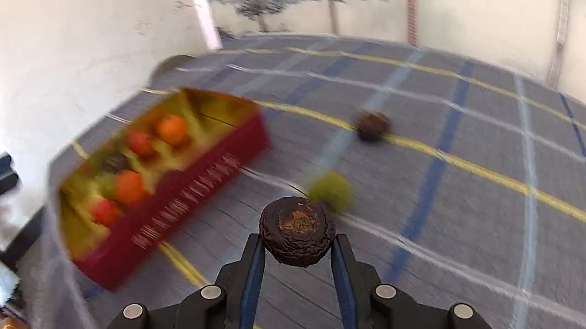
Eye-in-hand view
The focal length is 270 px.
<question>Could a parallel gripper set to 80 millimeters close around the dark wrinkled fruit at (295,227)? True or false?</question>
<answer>true</answer>
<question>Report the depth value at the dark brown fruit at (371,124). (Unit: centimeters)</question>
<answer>25.6 centimeters</answer>
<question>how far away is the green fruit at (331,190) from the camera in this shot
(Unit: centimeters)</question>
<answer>19.0 centimeters</answer>
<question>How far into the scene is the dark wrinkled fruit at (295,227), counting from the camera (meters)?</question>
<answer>0.115 meters</answer>
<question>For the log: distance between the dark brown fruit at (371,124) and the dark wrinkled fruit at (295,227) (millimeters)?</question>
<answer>176 millimeters</answer>
